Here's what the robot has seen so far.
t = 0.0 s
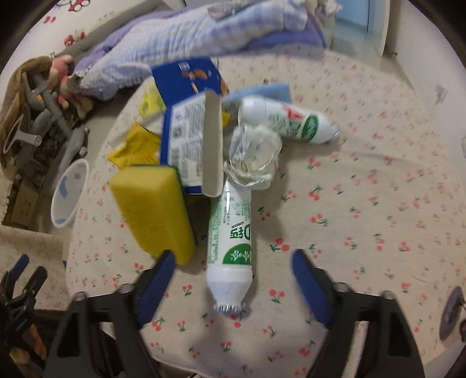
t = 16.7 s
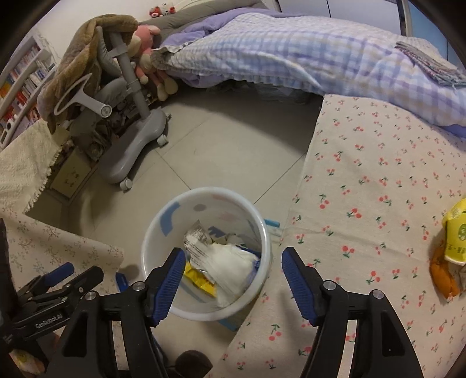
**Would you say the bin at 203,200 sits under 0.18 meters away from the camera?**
no

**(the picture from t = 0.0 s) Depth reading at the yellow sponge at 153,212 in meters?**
0.122 meters

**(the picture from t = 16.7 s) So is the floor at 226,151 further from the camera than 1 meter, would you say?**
no

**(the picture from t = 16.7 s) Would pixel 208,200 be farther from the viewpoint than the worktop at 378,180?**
yes

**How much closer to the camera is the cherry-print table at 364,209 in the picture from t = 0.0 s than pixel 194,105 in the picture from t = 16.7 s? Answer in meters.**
0.914 meters

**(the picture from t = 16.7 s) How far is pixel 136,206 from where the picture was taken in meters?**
0.759 meters

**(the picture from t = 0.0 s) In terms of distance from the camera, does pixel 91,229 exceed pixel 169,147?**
yes

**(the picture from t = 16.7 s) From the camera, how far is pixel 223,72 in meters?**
0.641 meters

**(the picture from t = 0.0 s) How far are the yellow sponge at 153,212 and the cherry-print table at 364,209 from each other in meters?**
0.201 meters

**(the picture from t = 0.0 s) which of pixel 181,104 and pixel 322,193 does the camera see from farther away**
pixel 322,193

